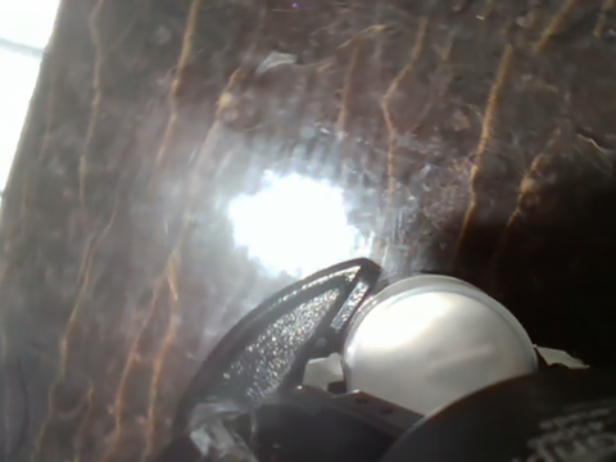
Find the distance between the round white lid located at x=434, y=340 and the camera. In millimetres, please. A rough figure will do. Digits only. 198
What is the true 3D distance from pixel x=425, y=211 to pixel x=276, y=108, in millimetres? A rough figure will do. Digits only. 85
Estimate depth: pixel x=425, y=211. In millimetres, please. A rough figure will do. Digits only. 269
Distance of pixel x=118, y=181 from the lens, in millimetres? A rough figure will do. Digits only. 283
